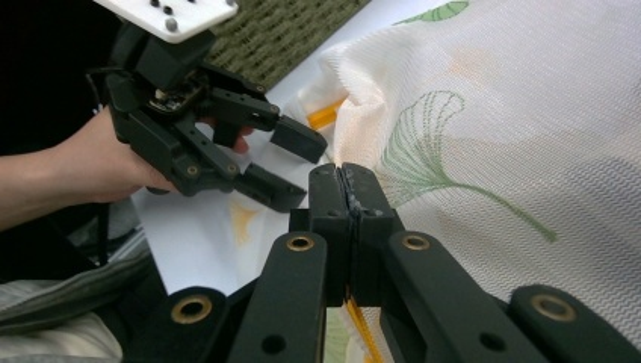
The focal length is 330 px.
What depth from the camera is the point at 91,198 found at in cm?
26.0

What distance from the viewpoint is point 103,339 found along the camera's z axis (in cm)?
31.3

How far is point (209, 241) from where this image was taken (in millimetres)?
253

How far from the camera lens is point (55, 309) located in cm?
32.1

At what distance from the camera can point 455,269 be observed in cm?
6.4

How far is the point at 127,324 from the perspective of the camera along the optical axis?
350 mm

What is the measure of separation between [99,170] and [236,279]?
0.127 m

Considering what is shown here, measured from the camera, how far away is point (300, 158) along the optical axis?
0.261m

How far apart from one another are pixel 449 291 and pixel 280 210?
0.526 ft

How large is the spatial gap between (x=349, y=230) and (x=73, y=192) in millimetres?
259

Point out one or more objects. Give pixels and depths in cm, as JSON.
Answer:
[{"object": "basket", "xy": [295, 29], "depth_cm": 30.8}]

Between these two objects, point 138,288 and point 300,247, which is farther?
point 138,288

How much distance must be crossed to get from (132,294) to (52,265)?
86 millimetres

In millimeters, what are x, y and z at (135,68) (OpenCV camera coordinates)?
(-104, -63, 184)

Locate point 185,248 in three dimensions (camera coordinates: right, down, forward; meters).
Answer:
(-0.106, 0.054, 0.259)

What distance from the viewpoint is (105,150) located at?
0.752 feet

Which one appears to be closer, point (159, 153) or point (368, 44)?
point (159, 153)

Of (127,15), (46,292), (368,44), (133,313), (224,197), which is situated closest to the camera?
(127,15)
